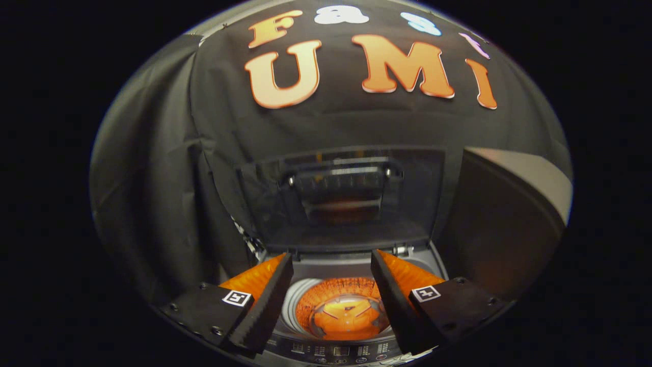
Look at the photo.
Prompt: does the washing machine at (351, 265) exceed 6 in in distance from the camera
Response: yes

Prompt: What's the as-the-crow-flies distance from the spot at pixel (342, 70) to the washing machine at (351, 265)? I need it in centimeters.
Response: It comes to 67.1 cm.

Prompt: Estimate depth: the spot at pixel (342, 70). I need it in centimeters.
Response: Estimated at 43.3 cm.

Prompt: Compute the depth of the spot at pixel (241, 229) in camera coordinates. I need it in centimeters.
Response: 73.7 cm.

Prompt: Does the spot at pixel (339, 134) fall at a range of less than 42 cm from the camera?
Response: no

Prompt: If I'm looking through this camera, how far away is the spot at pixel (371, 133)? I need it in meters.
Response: It's roughly 0.551 m from the lens.

